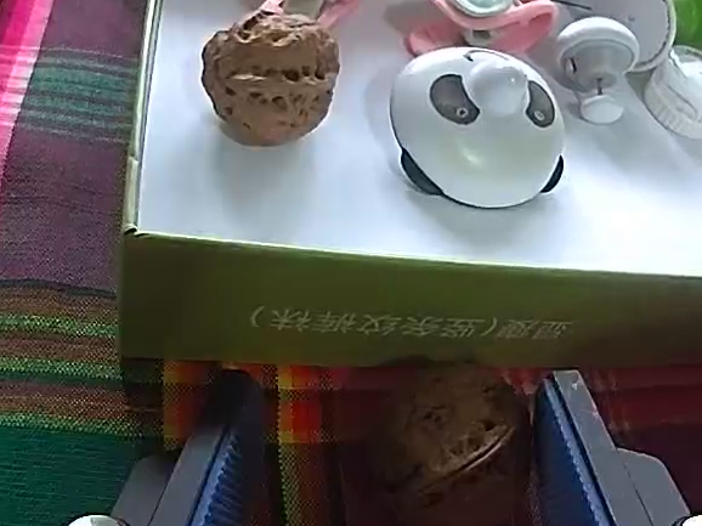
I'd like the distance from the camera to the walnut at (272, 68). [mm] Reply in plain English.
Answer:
151 millimeters or so.
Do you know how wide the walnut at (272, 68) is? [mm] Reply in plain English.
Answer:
The walnut at (272, 68): about 30 millimeters.
